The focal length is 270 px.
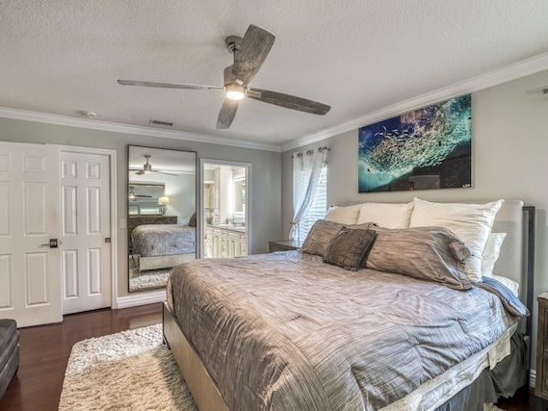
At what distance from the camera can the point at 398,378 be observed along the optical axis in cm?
112

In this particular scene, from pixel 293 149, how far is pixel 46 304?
4.05m

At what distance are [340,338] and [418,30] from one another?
190 centimetres

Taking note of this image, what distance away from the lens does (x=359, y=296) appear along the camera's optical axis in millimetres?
1581

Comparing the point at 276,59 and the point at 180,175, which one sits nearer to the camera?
the point at 276,59

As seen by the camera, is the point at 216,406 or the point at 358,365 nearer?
the point at 358,365

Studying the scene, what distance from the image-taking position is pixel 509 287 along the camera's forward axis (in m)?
2.04

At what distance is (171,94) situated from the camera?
2690 mm

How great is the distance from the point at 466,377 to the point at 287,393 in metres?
1.23

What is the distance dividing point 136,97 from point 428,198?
3167 millimetres

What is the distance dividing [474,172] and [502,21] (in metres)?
1.22

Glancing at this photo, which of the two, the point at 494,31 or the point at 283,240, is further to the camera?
the point at 283,240

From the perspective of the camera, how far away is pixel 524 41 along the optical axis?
1.93 meters

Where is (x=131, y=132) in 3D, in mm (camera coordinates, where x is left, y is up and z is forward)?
(1997, 1023, 3748)

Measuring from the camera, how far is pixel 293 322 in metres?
1.21

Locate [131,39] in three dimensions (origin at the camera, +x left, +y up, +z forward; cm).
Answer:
(96, 111, 180)

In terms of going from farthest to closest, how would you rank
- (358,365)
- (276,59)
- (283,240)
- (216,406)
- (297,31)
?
(283,240), (276,59), (297,31), (216,406), (358,365)

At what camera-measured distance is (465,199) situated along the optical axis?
256cm

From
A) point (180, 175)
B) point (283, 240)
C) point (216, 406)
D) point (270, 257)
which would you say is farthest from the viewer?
point (283, 240)

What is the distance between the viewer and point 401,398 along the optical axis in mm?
1141

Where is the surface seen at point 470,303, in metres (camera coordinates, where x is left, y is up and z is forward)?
(-1.14, -0.57, 1.63)

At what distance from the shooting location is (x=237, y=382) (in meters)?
1.20

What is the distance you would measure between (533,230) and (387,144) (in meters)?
1.53
